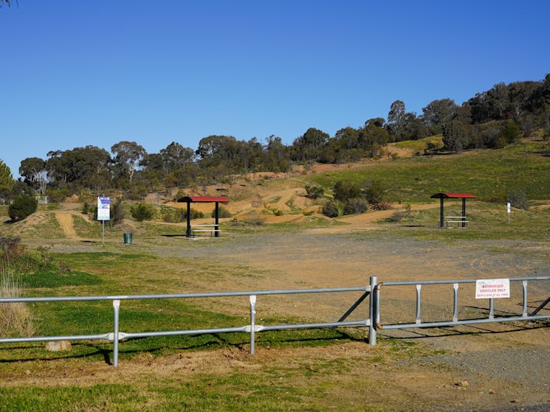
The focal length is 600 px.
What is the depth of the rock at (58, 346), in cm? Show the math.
Opposite edges: (45, 347), (71, 345)
Actual size ≈ 36.5 cm
Size in pixels = sqrt((71 - 45)^2 + (347 - 345)^2) = 26 px
Distance = focal length * actual size / size in pixels = 600 * 36.5 / 26 = 842.3 cm
